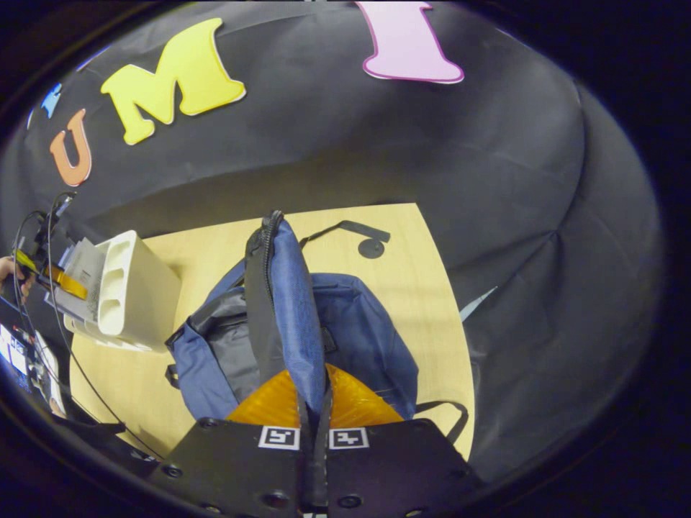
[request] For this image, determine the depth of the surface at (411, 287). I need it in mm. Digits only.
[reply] 447
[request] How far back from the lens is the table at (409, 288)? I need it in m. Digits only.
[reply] 0.447
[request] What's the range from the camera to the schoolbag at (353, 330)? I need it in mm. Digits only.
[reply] 339
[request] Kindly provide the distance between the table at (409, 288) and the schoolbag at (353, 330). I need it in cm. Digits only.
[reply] 16.7
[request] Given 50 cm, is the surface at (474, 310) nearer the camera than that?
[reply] no
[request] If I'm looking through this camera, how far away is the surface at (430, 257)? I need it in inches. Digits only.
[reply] 19.3
